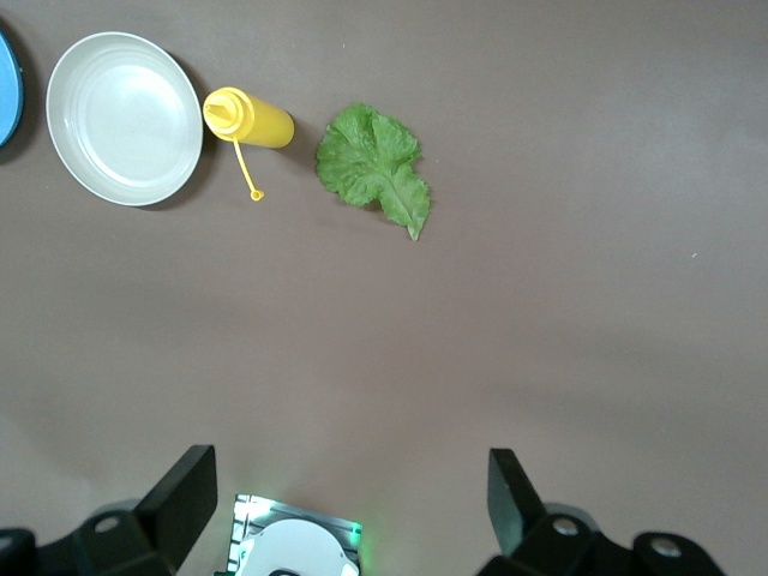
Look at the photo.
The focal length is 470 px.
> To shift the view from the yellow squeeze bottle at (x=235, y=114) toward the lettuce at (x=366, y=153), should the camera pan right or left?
right
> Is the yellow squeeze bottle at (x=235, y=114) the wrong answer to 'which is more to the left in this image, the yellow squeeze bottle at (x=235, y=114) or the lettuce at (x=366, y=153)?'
no
